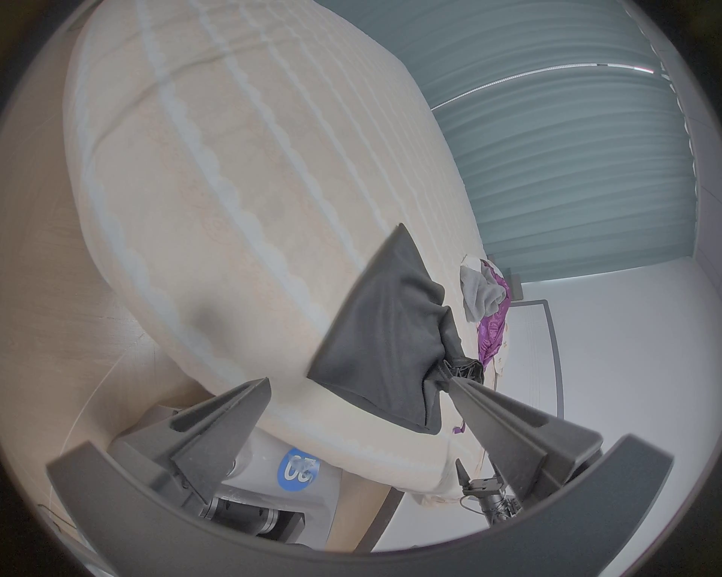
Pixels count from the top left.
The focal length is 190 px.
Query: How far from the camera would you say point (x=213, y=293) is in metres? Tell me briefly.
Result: Maybe 0.101 m.
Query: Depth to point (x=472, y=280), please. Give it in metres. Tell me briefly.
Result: That's 0.526 m.
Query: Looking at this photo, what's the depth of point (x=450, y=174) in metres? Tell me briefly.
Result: Looks like 0.737 m.
